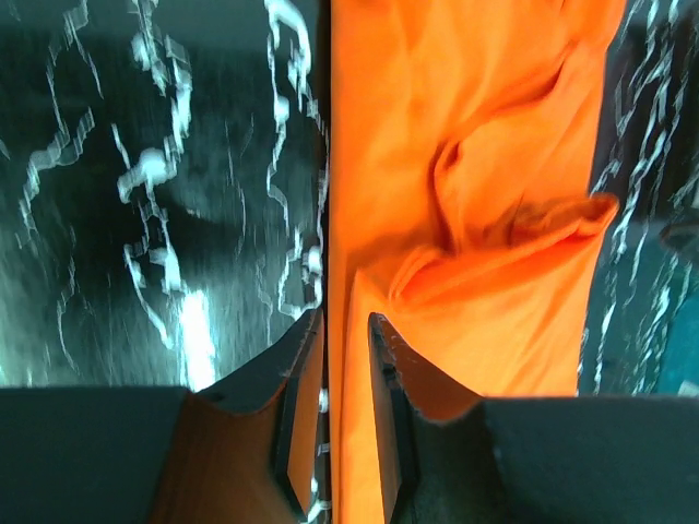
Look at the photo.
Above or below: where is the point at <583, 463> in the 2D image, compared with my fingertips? Below.
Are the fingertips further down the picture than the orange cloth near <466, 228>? Yes.
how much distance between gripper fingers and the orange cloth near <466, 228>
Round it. 11cm.
